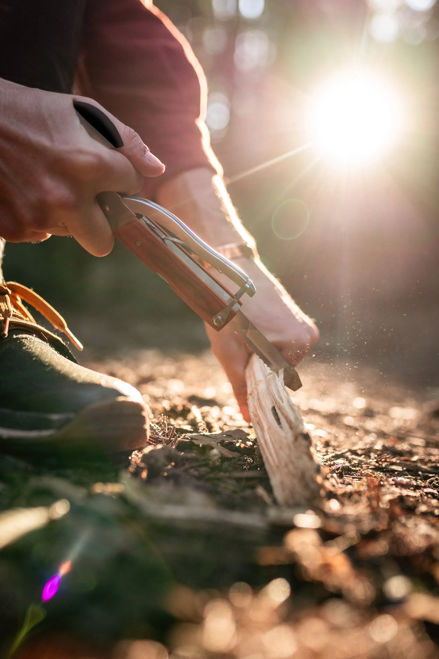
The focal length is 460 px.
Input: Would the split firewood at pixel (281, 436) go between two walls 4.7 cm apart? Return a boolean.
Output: true
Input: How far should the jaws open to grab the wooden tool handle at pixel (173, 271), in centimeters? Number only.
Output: 2
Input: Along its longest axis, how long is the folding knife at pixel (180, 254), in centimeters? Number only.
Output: 24
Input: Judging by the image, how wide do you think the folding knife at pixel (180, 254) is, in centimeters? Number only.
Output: 4
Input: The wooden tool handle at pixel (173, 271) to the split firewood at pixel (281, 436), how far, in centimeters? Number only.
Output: 12
